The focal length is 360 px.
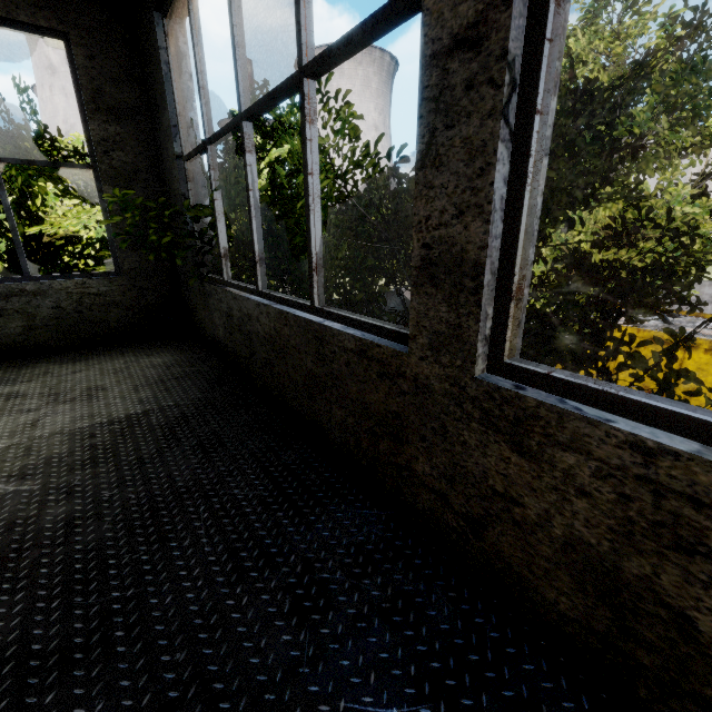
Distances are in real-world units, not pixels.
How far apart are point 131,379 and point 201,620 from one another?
3.02 m

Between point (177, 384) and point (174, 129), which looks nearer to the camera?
point (177, 384)

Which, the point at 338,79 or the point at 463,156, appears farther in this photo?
the point at 338,79

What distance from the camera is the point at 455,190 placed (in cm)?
122

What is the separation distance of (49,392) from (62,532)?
2.28 m

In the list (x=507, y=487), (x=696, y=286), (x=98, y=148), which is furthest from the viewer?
(x=696, y=286)

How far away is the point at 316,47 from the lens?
250ft

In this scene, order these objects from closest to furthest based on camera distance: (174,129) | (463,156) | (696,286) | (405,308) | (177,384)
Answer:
(463,156) < (177,384) < (174,129) < (405,308) < (696,286)

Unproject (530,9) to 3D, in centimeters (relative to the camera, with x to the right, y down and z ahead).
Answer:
(48, -96, 99)

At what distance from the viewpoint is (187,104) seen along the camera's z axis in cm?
394

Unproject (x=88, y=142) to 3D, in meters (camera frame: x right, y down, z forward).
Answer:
(-3.24, -2.58, 4.31)

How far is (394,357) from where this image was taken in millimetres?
1652

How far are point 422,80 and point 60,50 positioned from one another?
259ft

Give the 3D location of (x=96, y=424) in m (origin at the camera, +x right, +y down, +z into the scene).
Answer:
(-2.08, 0.55, 2.85)

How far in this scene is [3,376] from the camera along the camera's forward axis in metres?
3.85

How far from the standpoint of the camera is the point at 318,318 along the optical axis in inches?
88.2

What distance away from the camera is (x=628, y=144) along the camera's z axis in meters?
3.81

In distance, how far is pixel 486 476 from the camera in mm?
1356

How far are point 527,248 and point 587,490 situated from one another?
78 centimetres

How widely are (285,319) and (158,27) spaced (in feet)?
11.9

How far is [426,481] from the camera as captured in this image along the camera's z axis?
64.7 inches

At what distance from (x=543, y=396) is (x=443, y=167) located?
0.85 m

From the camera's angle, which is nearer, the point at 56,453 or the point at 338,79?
the point at 56,453
